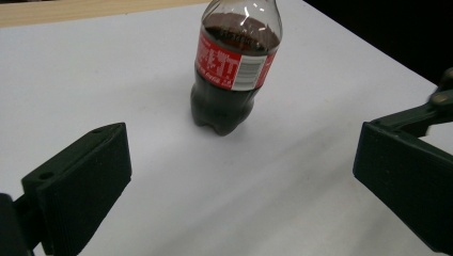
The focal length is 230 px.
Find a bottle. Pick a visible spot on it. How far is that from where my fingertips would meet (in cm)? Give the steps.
Where the fingertips would meet: pixel (247, 141), depth ≈ 11.2 cm
Bottle: pixel (239, 40), depth ≈ 15.7 cm
Ahead = object depth - fingertip depth = 15.7 - 11.2 = 4.5 cm
Right of the fingertips ≈ -0.1 cm
Down from the fingertips ≈ -6.6 cm
Distance = sqrt(ahead^2 + right^2 + down^2) = sqrt(4.5^2 + (-0.1)^2 + (-6.6)^2) = 8.0 cm
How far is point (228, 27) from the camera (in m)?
0.157
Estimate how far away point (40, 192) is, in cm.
5.3
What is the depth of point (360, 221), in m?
0.208
